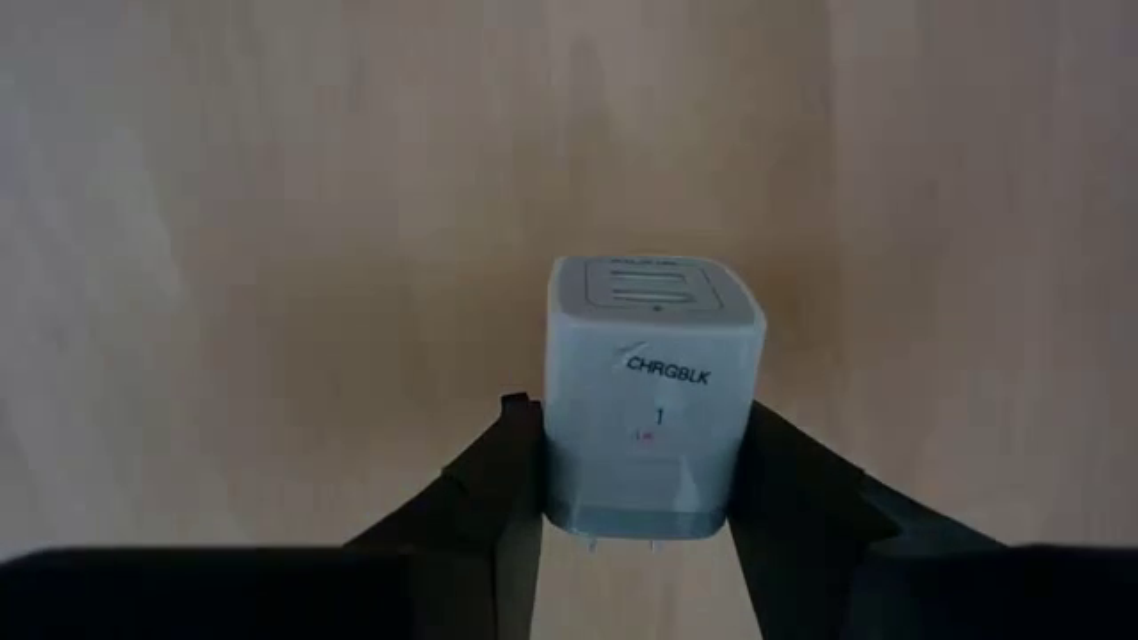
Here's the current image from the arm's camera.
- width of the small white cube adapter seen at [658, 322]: 2.9cm
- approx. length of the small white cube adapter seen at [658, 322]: 4.6cm
